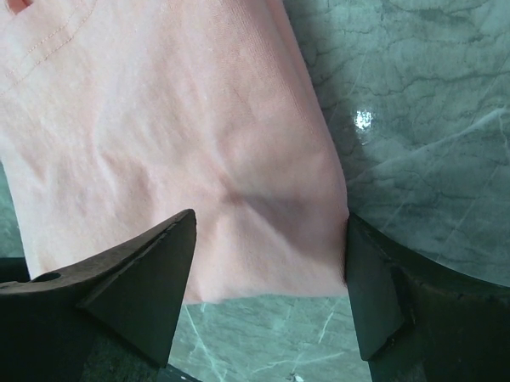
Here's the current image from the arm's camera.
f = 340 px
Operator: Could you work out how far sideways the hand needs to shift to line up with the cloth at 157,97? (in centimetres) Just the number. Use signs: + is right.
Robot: -5
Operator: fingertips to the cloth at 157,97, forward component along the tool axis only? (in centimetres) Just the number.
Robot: 4
